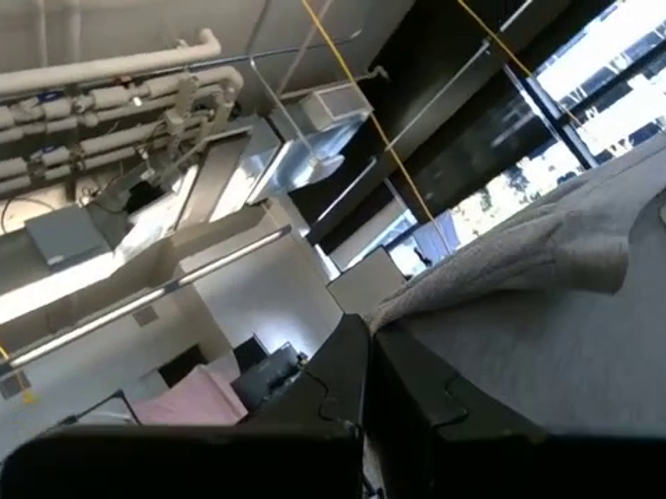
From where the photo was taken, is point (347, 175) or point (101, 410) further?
point (347, 175)

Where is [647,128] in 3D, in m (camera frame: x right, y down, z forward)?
(1.975, -0.763, 2.831)

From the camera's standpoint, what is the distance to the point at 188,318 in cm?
440.1

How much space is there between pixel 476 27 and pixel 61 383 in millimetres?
4346

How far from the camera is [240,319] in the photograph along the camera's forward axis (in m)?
4.239

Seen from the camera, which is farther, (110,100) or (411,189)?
(411,189)

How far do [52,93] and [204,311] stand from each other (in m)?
2.555

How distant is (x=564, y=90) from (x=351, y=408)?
3.520m

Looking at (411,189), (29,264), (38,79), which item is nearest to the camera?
(38,79)

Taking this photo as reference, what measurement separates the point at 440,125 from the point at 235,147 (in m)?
1.613

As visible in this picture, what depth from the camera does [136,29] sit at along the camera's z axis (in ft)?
6.972

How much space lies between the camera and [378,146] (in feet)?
13.242

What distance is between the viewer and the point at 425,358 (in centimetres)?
7.8

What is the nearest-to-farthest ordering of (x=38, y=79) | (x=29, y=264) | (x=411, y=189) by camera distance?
(x=38, y=79) → (x=29, y=264) → (x=411, y=189)

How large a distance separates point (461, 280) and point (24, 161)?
2798 mm

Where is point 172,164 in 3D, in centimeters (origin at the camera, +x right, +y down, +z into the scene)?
(-97.8, -51.9, 272.4)

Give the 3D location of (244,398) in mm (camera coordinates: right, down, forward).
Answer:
(-622, 1050, 3137)

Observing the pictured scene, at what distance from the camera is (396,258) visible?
420.3 centimetres

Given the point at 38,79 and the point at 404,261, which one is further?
the point at 404,261

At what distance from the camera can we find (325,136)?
3420 millimetres

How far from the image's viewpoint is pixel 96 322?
343.8cm

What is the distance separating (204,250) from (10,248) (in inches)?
74.57

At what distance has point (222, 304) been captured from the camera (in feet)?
13.872
